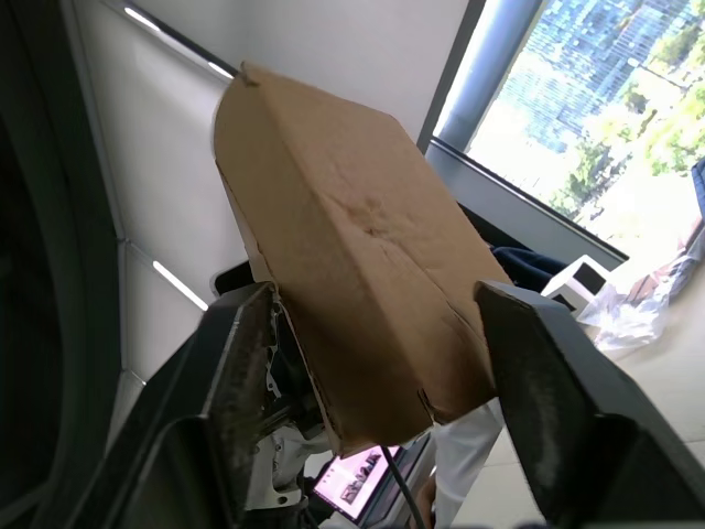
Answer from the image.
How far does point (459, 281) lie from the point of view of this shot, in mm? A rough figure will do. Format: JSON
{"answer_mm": 118}
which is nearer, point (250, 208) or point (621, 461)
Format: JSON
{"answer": "point (621, 461)"}
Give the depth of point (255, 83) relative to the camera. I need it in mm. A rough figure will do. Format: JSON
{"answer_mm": 107}
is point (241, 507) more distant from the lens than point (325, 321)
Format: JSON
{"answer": false}
